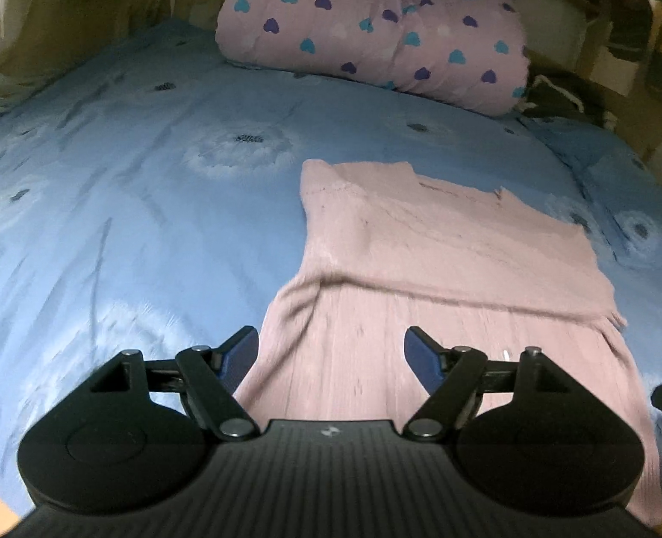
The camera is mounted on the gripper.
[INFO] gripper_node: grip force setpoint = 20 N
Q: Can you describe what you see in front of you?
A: I see a pale pink piece of clothing or fabric, partly folded over, lying on a blue bedsheet with pale flowers that have dark centres. Behind it is a pink rolled or padded bundle with a heart print. My black gripper with two blue-padded fingers is in the foreground.
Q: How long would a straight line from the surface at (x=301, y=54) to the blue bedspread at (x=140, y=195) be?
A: In the real scene, the surface at (x=301, y=54) and the blue bedspread at (x=140, y=195) are separated by 58.2 centimetres, point to point.
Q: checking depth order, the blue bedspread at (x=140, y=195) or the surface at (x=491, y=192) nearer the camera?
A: The blue bedspread at (x=140, y=195) and the surface at (x=491, y=192) differ in depth, and the closer of them is the blue bedspread at (x=140, y=195).
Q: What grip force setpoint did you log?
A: 20 N
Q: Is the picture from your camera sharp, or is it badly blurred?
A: It is reasonably sharp, though a little soft and grainy in places.
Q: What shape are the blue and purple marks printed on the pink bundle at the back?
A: Heart-shaped
